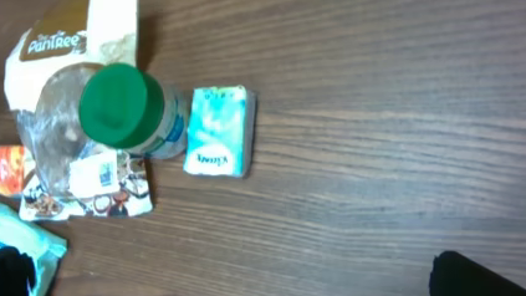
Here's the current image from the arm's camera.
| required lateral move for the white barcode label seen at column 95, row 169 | Left |
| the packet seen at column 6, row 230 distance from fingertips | 392 millimetres |
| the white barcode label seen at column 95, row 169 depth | 374 millimetres |
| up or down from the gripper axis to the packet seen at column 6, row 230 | Down |
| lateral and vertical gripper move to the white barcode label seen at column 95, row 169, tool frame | 135 millimetres to the left / 124 millimetres down |
